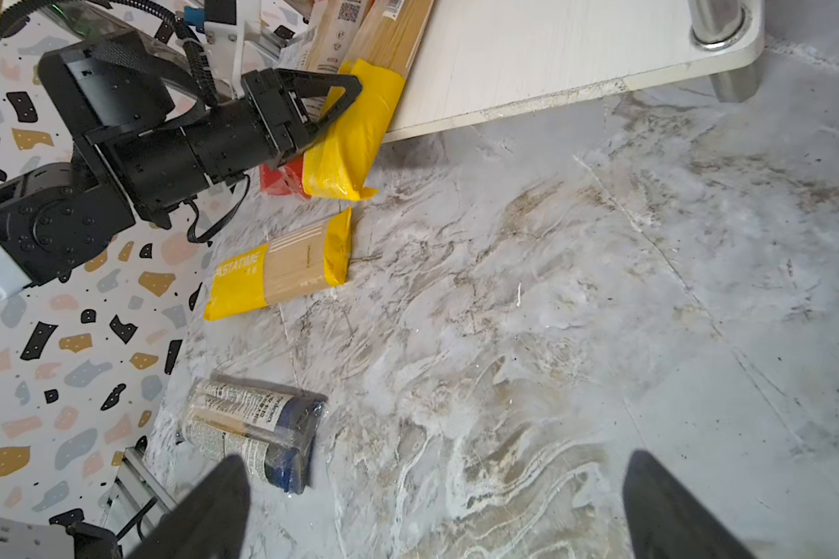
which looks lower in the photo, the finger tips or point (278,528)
point (278,528)
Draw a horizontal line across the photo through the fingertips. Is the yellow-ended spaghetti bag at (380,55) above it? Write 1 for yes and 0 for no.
1
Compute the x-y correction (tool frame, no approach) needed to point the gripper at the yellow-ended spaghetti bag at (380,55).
4.9 centimetres left / 1.7 centimetres up
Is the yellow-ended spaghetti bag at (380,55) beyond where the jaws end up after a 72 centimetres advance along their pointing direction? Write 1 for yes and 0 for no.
0
